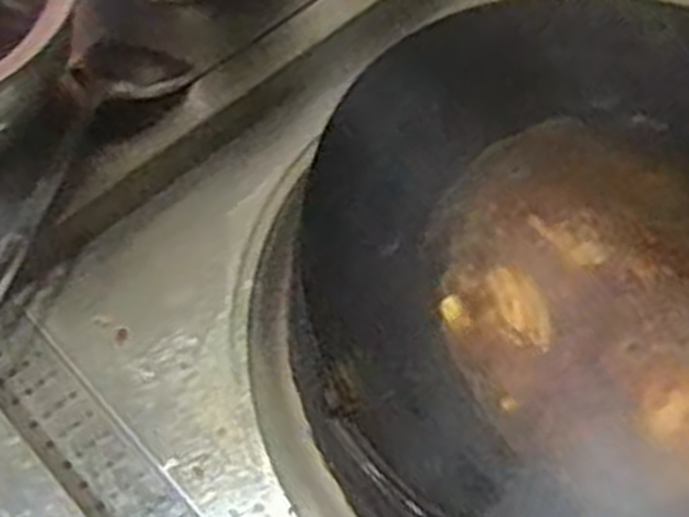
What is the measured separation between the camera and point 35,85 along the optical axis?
83.5 centimetres

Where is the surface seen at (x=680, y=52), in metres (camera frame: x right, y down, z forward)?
(0.250, -0.153, 0.834)

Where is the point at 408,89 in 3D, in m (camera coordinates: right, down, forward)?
(0.046, -0.122, 0.814)

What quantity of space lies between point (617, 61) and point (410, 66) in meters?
0.158

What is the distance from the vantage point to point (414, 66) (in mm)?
818

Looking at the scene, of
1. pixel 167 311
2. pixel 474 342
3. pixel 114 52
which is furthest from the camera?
pixel 114 52

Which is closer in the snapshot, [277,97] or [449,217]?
[449,217]

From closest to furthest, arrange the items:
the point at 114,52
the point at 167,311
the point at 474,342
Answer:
the point at 474,342 < the point at 167,311 < the point at 114,52

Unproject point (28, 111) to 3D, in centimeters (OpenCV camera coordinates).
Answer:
(-23.5, -11.0, 83.8)

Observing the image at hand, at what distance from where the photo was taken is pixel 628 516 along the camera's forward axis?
69.7cm

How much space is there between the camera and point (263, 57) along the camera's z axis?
0.935 meters

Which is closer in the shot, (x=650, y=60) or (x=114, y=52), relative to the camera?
(x=650, y=60)

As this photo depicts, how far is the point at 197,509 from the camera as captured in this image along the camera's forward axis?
2.619 feet

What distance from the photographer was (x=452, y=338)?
78.4 centimetres

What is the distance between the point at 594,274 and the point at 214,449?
0.970 ft

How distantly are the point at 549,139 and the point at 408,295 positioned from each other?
0.171 m

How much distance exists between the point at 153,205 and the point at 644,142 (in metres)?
0.388

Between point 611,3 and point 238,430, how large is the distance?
41.5 centimetres

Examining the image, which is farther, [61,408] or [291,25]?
[291,25]

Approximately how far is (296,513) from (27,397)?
0.691ft

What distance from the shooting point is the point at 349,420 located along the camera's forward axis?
659mm

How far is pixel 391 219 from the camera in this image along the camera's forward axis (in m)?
0.798

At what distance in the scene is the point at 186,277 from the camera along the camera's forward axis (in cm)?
87.8
